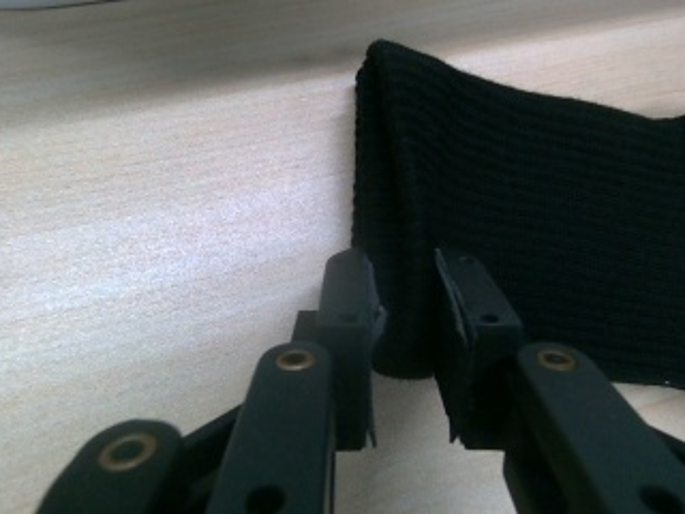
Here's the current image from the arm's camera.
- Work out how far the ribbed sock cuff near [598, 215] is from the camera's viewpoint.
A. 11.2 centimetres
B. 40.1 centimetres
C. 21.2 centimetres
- A
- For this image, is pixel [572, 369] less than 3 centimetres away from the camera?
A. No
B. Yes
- A
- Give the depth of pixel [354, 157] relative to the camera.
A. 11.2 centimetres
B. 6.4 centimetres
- A
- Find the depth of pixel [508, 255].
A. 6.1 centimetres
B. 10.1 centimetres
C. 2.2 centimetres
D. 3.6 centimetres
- B
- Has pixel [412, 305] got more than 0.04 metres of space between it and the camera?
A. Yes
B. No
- A
